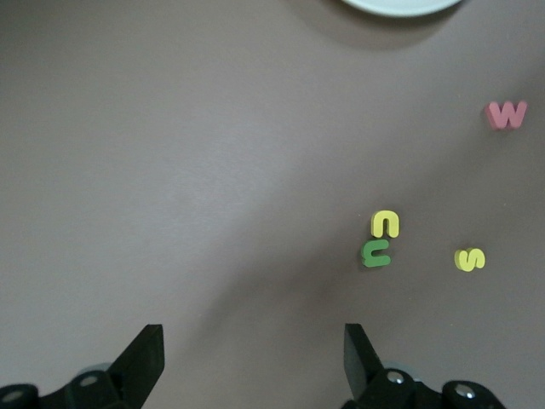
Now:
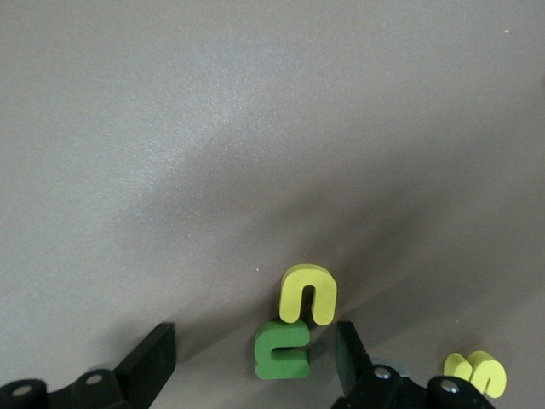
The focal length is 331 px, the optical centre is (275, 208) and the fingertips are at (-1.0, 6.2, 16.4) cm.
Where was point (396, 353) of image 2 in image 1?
[430, 252]
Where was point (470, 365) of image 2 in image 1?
[466, 252]
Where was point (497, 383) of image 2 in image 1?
[481, 259]
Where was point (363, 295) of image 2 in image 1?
[411, 223]
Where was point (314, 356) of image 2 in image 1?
[391, 255]
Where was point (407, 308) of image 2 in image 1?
[432, 228]
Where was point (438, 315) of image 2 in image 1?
[447, 231]
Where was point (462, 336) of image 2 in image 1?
[461, 240]
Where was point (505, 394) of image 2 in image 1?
[485, 266]
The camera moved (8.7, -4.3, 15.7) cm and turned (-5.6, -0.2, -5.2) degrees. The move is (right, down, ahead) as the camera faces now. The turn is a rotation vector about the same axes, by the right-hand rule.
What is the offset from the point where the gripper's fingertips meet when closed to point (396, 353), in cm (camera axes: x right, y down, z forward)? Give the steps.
Match in image 1: (430, 252)
Lens distortion: small
With the camera's turn undone = (430, 252) rotated by (5.6, 0.2, 5.2) degrees = (427, 233)
Shift in y = 233 − 353 = -120 px
Pixels from centre = 233 − 208 = 25 px
Depth = (focal length × move down − pixels from centre × move ahead) / shift = (331 × (-4.3) − 25 × 15.7) / (-120) = (-1423.3 − 392.5) / (-120) = -1815.8 / (-120) = 15.1 cm
Right of the camera = (x − centre x) × depth / focal length = (396 − 275) × 15.1 / 331 = 5.5 cm
Down from the camera = (y − centre y) × depth / focal length = (353 − 208) × 15.1 / 331 = 6.6 cm
Offset = (right, down, depth) − fingertips = (5.5, 6.6, 15.1) − (-1.0, 6.2, 16.4) = (6.5, 0.4, -1.3) cm
Between the fingers? no
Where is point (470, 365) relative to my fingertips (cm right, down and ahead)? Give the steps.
Match in image 1: (466, 252)
Lens distortion: small
With the camera's turn undone = (466, 252) rotated by (5.6, 0.2, 5.2) degrees = (462, 236)
Shift in y = 236 − 365 = -129 px
Pixels from centre = 236 − 208 = 28 px
Depth = (focal length × move down − pixels from centre × move ahead) / shift = (331 × (-4.3) − 28 × 15.7) / (-129) = (-1423.3 − 439.6) / (-129) = -1862.9 / (-129) = 14.4 cm
Right of the camera = (x − centre x) × depth / focal length = (470 − 275) × 14.4 / 331 = 8.5 cm
Down from the camera = (y − centre y) × depth / focal length = (365 − 208) × 14.4 / 331 = 6.8 cm
Offset = (right, down, depth) − fingertips = (8.5, 6.8, 14.4) − (-1.0, 6.2, 16.4) = (9.5, 0.6, -2.0) cm
Between the fingers? no
